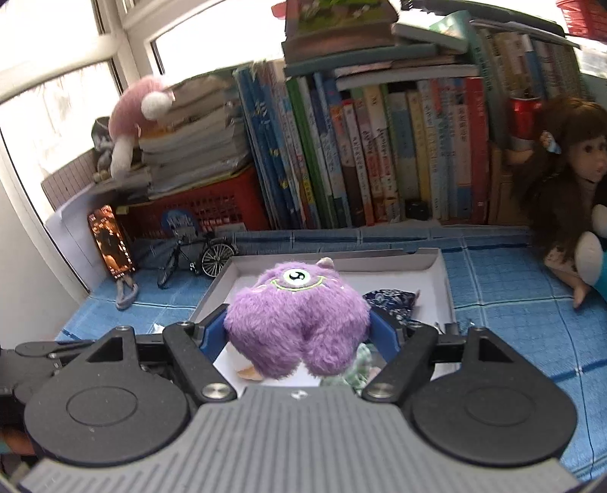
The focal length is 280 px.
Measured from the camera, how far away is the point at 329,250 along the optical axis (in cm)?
42.5

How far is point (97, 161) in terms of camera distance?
0.518 meters

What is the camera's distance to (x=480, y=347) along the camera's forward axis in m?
0.075

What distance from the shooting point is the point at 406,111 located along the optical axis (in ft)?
1.198

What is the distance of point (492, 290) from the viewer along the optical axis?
279 mm

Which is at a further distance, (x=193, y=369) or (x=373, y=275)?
(x=373, y=275)

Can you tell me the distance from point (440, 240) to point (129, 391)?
410mm

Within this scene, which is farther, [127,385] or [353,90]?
[353,90]

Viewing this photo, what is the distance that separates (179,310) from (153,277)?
15.8 centimetres

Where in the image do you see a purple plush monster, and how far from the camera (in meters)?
[300,322], 0.113 meters

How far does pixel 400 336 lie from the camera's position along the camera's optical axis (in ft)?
0.304

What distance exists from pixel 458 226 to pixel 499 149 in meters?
0.137

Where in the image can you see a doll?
(569, 170)

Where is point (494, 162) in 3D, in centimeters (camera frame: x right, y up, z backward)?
(27.4, 11.4, -32.1)

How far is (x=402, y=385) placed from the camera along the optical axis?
58 mm

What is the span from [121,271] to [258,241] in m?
0.329

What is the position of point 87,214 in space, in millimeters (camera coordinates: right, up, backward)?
(-475, 63, -492)

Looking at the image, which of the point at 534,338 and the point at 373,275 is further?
the point at 373,275

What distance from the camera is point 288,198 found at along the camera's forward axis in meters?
0.445
